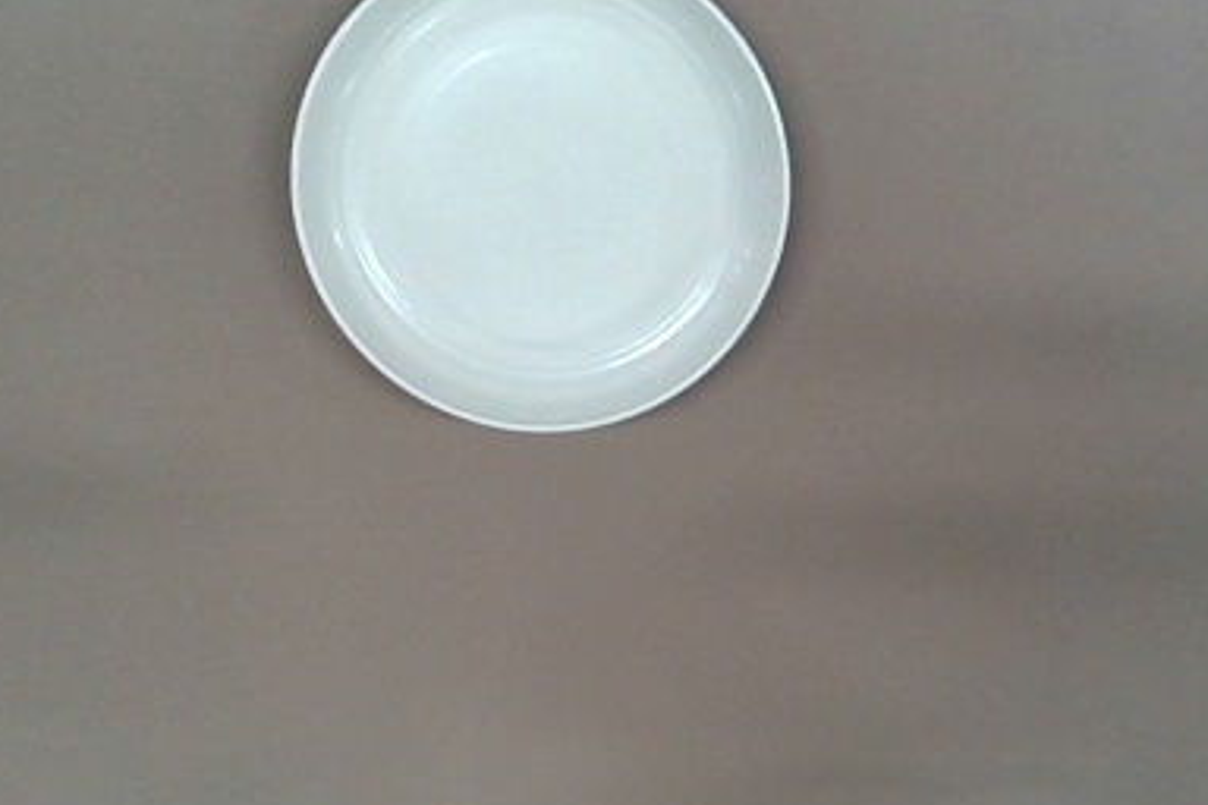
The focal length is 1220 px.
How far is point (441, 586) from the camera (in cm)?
56.4
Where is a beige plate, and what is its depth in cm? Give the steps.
Location: (539, 180)
Opposite edges: (290, 182), (791, 182)
Apparent span = 791 − 290 = 501 px
Actual span ≈ 19.8 cm
Distance = focal length × actual span / apparent span = 1220 × 19.8 / 501 = 48.2 cm
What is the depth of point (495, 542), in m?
0.558
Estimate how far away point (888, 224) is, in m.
0.515
